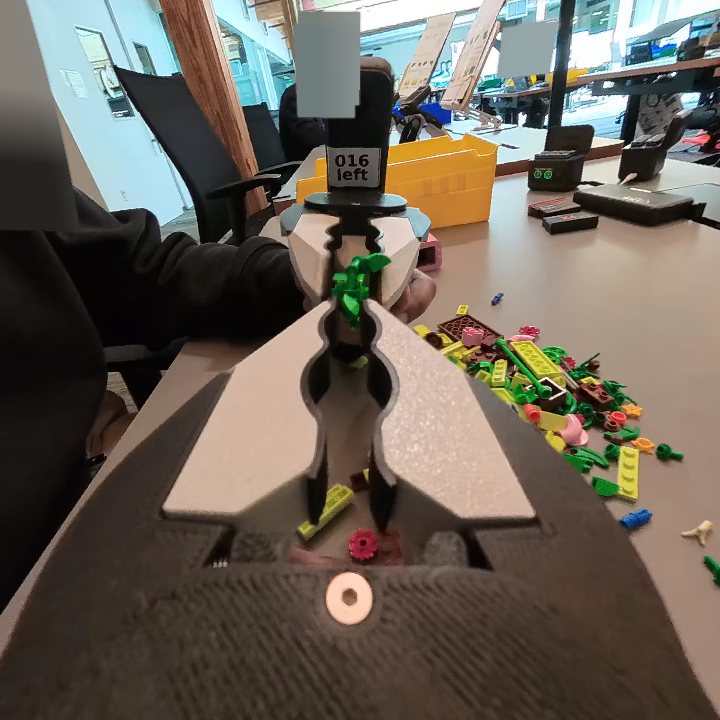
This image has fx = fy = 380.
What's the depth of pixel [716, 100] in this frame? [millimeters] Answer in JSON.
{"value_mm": 2705}
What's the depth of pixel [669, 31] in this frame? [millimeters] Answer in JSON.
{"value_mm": 1930}
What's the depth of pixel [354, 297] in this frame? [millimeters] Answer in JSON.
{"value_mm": 151}
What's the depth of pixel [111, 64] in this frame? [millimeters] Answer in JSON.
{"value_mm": 3859}
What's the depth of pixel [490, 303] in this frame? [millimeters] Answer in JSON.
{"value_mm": 362}
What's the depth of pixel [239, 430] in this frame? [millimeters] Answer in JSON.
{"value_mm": 80}
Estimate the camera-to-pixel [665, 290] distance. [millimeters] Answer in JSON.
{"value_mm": 336}
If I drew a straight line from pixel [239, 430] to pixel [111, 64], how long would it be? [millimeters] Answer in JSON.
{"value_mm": 5663}
